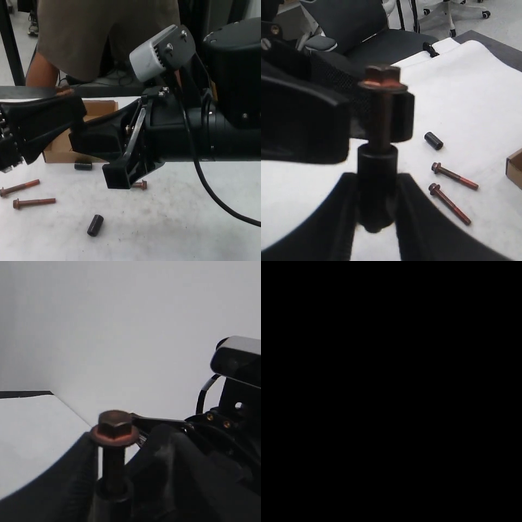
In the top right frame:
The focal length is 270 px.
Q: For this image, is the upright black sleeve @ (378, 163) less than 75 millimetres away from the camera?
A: No
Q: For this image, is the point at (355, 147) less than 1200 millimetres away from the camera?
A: Yes
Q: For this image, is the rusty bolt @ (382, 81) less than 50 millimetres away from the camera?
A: No
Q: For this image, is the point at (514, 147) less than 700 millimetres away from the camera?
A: Yes
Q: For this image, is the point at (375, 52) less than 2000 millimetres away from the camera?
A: Yes
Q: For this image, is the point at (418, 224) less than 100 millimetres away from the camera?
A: Yes
